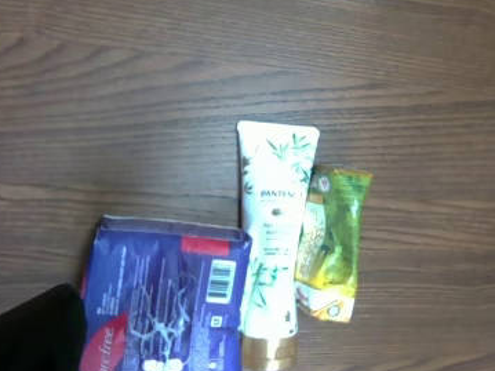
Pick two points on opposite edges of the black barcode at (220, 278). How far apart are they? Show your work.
Physical size ≈ 3.3 cm
Opposite edges: (217, 303), (224, 260)
Apparent size = √((224 - 217)² + (303 - 260)²) = 44 px
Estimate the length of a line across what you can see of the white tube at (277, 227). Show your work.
Physical size ≈ 21.3 cm
Opposite edges: (277, 124), (277, 370)
Apparent size = 370 - 124 = 246 px
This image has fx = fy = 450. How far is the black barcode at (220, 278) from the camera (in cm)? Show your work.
Depth = focal length × physical size / apparent size = 450 × 3.3 / 44 = 33.8 cm
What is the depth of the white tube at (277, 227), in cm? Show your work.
Depth = focal length × physical size / apparent size = 450 × 21.3 / 246 = 39.0 cm
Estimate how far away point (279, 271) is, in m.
0.38
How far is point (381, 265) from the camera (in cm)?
45.3
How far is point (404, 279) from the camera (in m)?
0.46
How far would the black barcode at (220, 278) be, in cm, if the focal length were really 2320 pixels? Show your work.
Depth = focal length × physical size / apparent size = 2320 × 3.3 / 44 = 174.0 cm
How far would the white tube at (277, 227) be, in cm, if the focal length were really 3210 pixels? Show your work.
Depth = focal length × physical size / apparent size = 3210 × 21.3 / 246 = 277.9 cm
